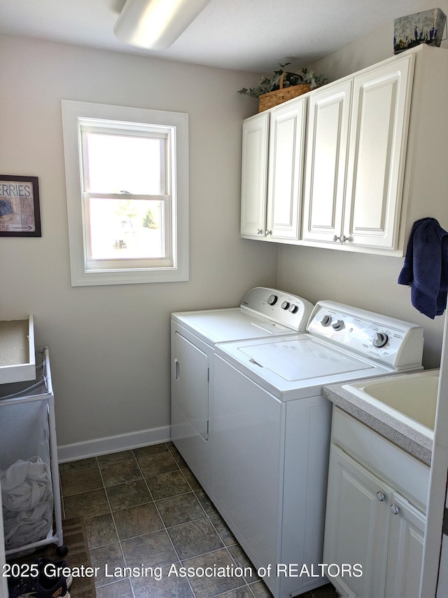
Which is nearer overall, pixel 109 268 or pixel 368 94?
pixel 368 94

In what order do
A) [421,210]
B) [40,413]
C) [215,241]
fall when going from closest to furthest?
[421,210], [40,413], [215,241]

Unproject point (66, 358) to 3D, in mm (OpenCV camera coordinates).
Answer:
(-999, 377, 2723)

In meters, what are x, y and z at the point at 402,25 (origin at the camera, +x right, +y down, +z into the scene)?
(0.70, -1.07, 1.69)

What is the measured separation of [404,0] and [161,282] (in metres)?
1.98

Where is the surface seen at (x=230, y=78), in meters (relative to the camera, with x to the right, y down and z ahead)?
(0.04, -1.45, 2.84)

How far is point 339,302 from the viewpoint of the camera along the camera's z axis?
2.60 meters

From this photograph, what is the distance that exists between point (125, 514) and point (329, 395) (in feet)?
4.63

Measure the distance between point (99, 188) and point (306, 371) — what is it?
176 cm

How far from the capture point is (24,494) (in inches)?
78.0

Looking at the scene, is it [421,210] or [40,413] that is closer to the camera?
[421,210]

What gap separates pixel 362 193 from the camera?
191 centimetres

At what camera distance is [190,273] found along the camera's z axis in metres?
2.97

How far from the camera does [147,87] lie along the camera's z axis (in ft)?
8.72

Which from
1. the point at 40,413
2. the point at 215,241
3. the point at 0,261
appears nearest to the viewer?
the point at 40,413

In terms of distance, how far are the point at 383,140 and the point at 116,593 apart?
2.23m

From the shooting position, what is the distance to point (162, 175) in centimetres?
288

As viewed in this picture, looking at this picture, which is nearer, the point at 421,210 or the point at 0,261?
the point at 421,210

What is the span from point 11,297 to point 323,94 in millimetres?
2046

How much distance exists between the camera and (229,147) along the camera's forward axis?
292 centimetres

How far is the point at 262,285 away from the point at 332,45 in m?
1.58

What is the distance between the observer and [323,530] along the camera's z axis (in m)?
1.83

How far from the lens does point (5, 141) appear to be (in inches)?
94.3
